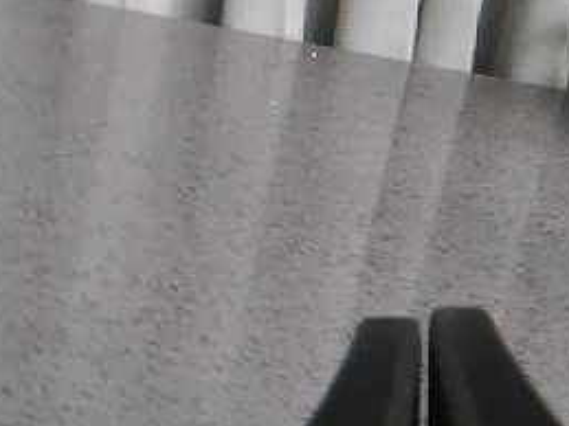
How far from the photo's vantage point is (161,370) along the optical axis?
0.368 metres

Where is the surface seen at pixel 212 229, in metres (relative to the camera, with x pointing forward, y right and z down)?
(0.470, -0.030, 0.007)

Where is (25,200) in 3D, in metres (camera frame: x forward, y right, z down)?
(0.473, -0.106, -0.006)

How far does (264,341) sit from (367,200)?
148mm

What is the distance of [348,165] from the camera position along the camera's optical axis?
0.561 m

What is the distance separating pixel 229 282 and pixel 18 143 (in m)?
0.156

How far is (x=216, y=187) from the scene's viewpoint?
511 mm

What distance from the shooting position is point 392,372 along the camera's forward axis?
10.3 centimetres

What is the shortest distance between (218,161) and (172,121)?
0.056m

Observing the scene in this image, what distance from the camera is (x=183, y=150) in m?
0.549

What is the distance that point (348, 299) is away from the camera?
1.396 ft

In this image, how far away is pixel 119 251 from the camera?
441 millimetres

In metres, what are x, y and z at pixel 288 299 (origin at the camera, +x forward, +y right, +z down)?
(0.422, 0.002, 0.033)

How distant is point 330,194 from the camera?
1.718ft

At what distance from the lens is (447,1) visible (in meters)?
0.759

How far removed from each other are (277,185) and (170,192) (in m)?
0.053

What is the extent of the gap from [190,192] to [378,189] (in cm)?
9.5
